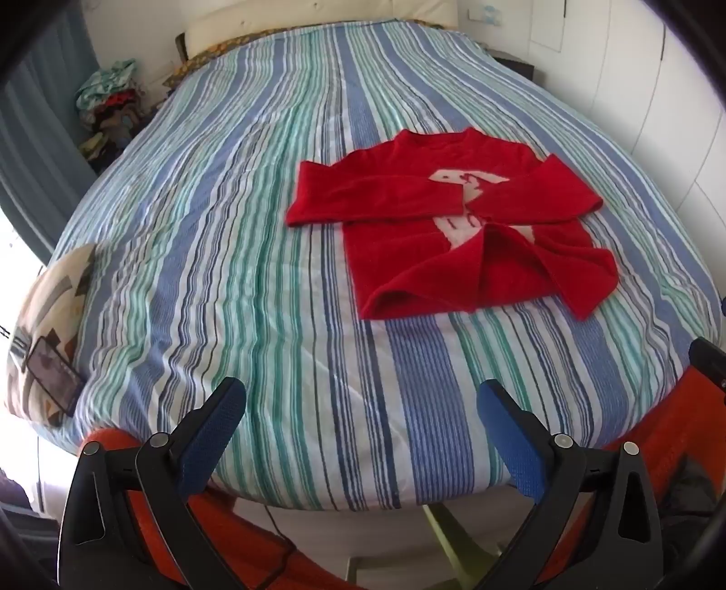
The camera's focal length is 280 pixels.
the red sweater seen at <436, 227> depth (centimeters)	34.3
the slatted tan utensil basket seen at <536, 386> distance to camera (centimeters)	Not in the image
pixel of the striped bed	<236, 254>
